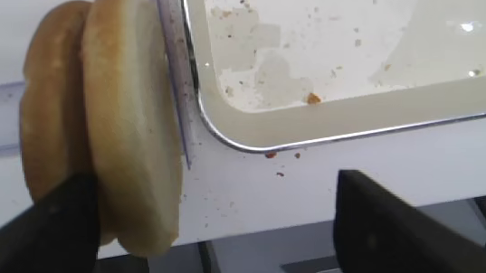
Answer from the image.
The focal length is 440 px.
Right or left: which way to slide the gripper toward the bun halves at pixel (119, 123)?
left
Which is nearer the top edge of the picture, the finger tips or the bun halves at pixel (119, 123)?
the bun halves at pixel (119, 123)
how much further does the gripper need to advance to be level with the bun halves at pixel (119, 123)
0.5 centimetres
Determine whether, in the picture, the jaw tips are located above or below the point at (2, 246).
above
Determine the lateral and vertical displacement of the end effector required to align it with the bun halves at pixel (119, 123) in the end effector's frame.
2.6 centimetres left, then 2.2 centimetres up
